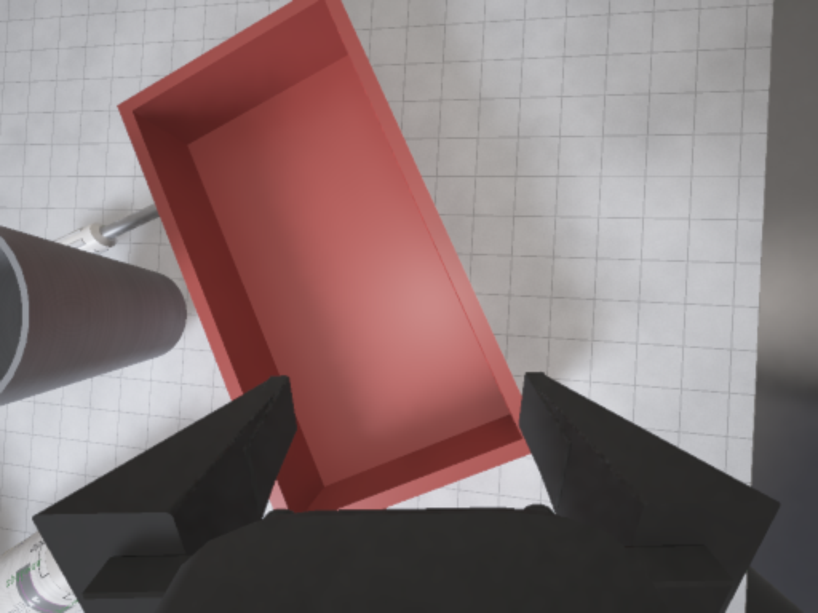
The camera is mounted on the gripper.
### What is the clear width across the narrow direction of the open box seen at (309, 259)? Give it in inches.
4.5

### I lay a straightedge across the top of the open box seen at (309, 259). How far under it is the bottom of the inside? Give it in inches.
1.5

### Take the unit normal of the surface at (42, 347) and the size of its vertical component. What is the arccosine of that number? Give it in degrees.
82

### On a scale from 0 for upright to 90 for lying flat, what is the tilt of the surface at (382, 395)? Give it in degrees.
90

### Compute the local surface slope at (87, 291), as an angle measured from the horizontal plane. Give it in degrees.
82

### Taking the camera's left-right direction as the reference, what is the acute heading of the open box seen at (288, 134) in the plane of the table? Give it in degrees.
66

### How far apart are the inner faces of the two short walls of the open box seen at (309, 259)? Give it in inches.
8.9

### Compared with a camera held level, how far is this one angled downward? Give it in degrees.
82

